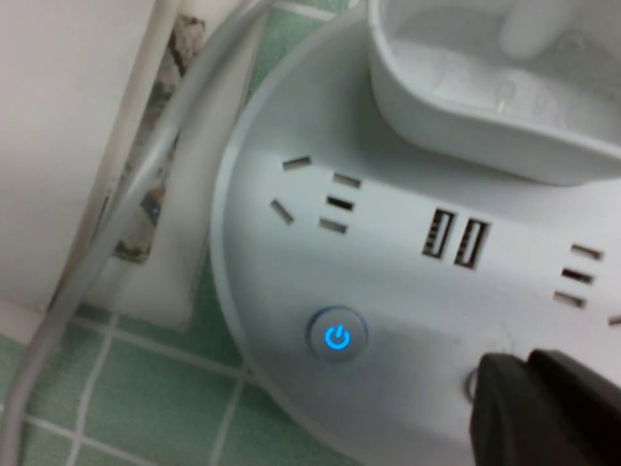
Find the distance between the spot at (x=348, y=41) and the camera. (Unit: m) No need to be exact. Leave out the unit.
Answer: 0.15
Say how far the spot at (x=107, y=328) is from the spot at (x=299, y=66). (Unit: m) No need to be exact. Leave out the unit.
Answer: 0.11
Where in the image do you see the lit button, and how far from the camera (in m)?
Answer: (x=337, y=338), 0.16 m
